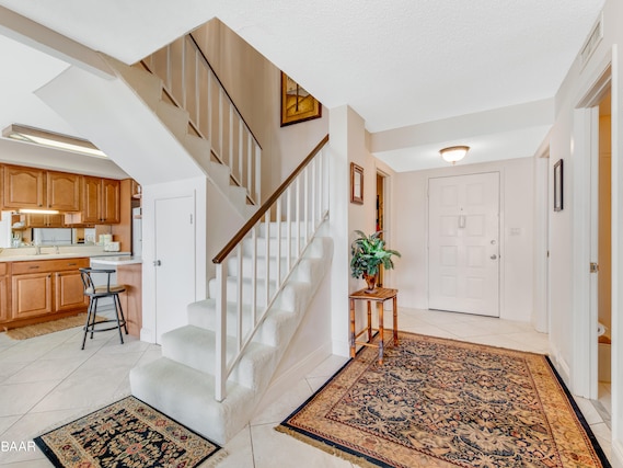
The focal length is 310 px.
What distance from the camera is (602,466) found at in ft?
5.24

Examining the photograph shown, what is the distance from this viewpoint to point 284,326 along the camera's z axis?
7.38 ft

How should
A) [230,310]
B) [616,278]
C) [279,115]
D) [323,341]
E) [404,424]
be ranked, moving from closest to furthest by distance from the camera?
[616,278], [404,424], [230,310], [323,341], [279,115]

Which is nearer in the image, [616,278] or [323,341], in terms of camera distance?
[616,278]

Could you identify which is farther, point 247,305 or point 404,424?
point 247,305

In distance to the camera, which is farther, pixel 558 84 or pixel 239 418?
pixel 558 84

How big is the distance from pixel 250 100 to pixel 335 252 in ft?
8.50

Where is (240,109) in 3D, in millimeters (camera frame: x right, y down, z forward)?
(-955, -1655, 4026)

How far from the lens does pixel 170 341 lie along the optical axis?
2.30 m

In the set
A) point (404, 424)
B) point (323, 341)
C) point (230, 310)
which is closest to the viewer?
point (404, 424)

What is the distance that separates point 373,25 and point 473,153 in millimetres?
2604

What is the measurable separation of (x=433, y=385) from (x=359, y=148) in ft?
7.49

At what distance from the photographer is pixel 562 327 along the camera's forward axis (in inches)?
101

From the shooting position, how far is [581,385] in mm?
2237

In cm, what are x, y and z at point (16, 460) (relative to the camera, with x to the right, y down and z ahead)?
(-154, 118, 153)

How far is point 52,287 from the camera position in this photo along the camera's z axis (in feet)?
13.4

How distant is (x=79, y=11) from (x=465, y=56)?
8.09 feet

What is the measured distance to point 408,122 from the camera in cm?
347

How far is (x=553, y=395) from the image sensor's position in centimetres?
227

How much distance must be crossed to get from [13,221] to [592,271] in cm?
659

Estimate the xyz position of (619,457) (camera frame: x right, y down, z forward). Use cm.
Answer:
(142, 104, 149)

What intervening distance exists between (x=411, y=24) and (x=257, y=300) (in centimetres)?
218

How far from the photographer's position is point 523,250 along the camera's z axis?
4152 mm
